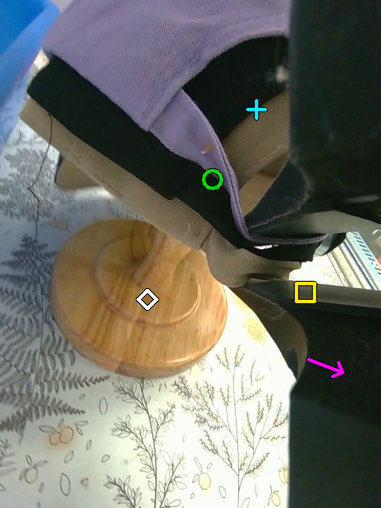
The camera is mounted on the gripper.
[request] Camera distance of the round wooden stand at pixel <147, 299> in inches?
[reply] 9.6 inches
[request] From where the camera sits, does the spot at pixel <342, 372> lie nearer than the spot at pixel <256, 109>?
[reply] yes
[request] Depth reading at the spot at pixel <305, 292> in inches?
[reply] 3.4 inches
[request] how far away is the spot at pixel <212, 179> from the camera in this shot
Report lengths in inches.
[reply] 5.0 inches
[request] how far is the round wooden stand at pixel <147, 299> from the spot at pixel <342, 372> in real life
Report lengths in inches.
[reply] 8.5 inches
